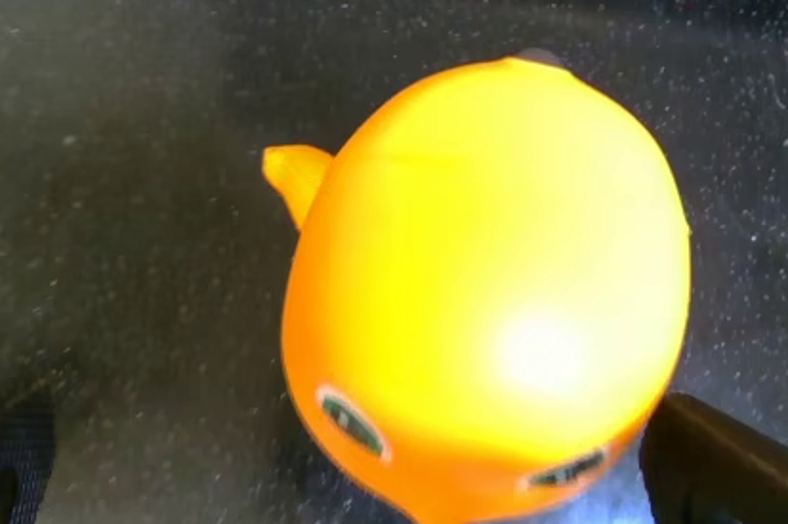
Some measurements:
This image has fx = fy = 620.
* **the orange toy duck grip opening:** 2.3 inches
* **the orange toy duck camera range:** 2.9 inches
